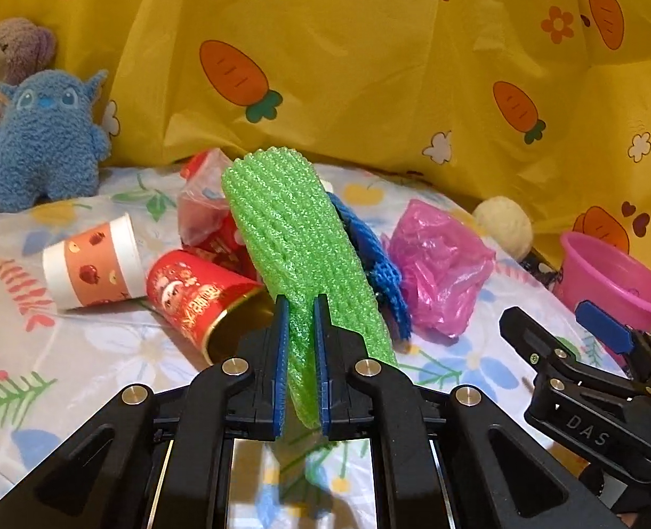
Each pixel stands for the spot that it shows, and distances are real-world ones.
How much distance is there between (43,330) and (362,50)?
50.5cm

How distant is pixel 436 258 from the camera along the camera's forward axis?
0.831 feet

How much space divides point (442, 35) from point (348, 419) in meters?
0.497

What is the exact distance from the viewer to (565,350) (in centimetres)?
11.8

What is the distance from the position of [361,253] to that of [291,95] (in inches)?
13.58

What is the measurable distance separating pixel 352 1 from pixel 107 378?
0.520 meters

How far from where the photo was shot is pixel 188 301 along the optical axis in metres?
0.191

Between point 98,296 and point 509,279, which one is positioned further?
point 509,279

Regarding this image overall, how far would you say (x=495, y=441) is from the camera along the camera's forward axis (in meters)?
0.059

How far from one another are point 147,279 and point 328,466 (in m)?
0.183

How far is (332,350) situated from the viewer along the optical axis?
9.2 cm

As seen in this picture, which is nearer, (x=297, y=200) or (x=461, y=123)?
(x=297, y=200)

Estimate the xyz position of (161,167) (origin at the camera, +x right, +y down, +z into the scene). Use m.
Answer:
(-0.246, -0.141, 0.427)

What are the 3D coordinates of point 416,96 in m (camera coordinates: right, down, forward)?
(0.142, -0.247, 0.427)

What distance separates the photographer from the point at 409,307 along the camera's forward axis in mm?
248

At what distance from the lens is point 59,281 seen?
0.592 feet

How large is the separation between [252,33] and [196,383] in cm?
51.0

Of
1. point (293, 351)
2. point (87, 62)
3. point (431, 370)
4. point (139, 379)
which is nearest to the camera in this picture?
point (293, 351)

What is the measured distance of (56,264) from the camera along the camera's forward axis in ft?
0.590

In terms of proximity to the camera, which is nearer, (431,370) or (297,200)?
(297,200)

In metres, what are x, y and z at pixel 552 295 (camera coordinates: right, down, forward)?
(0.320, 0.054, 0.375)

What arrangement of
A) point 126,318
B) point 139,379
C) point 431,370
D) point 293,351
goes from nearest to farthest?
point 293,351 < point 139,379 < point 126,318 < point 431,370

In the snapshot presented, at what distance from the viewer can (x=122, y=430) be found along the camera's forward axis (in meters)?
0.054
